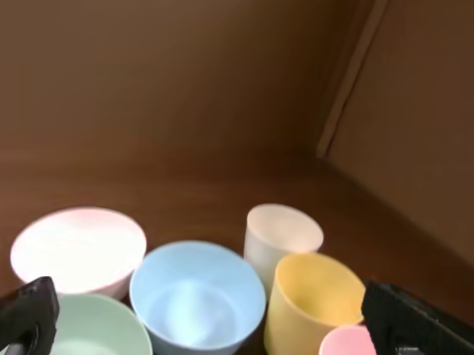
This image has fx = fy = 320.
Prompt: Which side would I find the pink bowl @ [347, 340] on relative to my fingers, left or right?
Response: Right.

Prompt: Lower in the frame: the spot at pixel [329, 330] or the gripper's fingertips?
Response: The spot at pixel [329, 330].

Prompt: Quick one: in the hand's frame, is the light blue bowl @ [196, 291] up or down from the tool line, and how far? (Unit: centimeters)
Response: Down 17.8 cm.

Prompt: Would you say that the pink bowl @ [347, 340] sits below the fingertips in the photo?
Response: Yes.

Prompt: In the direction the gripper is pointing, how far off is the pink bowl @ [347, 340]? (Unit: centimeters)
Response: 8.4 cm.

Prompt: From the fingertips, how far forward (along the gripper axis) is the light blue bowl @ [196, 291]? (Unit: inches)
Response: 7.2 in.

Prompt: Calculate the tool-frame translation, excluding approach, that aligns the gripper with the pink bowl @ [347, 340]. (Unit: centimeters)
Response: Right 9.0 cm, down 12.6 cm.

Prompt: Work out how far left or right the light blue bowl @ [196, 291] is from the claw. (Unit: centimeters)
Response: Left 2.4 cm.

